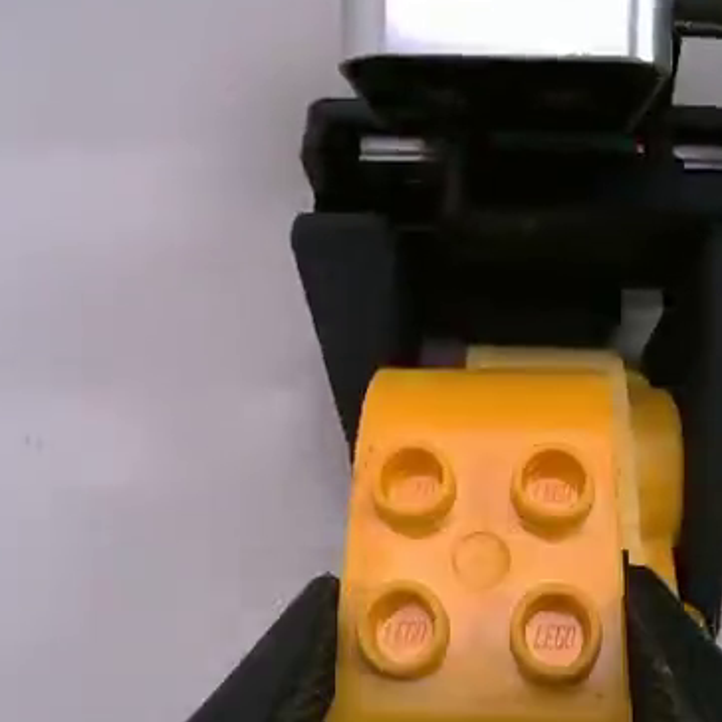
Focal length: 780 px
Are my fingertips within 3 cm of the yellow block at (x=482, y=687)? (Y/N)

Y

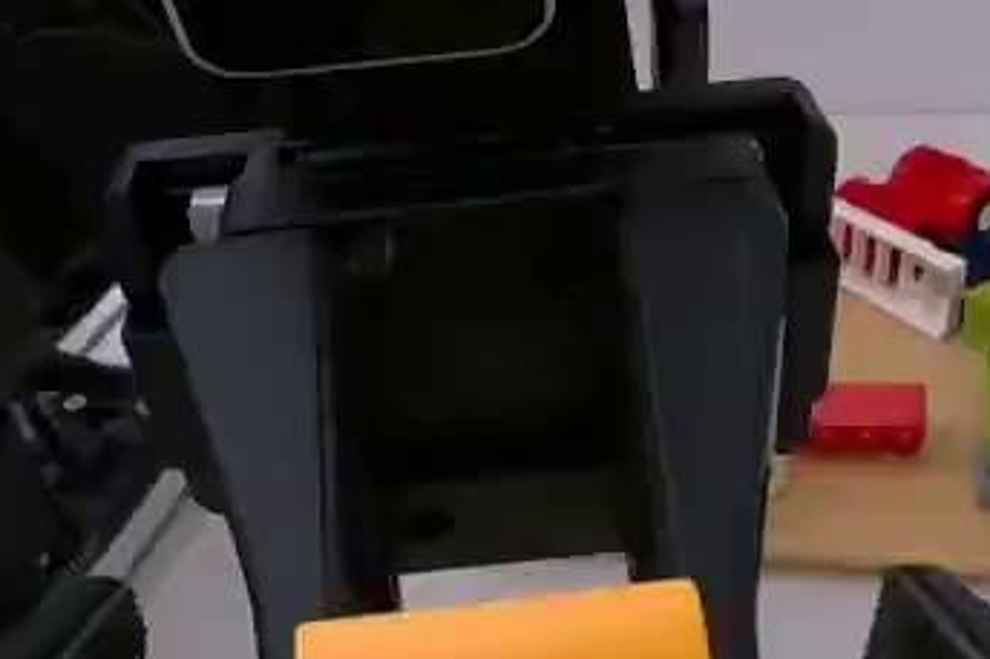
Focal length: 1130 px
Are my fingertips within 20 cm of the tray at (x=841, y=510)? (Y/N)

N

